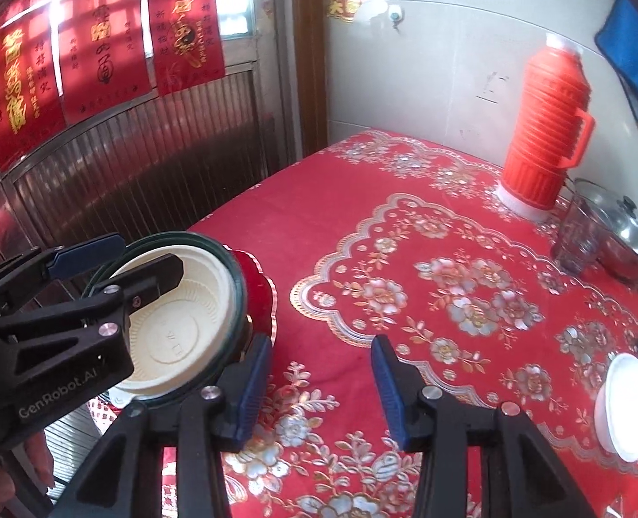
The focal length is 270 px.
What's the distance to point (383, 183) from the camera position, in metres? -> 0.459 m.
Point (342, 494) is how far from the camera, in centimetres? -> 14.7 cm.
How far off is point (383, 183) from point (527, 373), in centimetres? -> 37.2 cm.
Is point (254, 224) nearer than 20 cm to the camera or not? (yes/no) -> No.
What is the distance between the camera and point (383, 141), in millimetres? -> 613 mm.
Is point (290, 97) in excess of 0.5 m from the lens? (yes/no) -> Yes.
